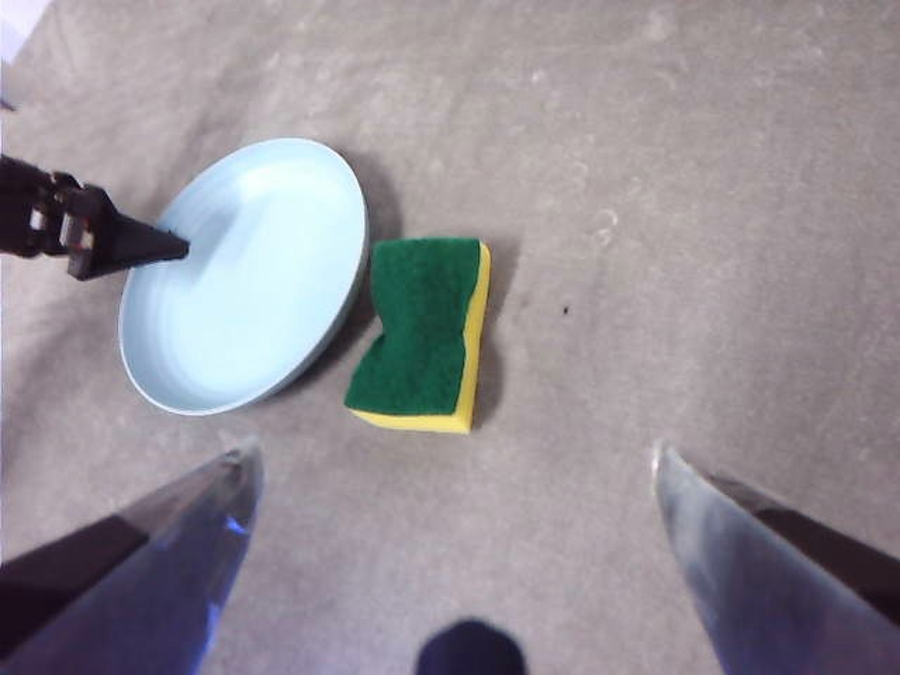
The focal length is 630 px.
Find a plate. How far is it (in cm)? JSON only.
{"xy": [220, 324], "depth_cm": 43.4}
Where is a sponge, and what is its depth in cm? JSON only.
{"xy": [416, 373], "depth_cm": 27.0}
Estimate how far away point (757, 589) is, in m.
0.063
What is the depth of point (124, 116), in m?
0.602
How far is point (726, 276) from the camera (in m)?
0.306
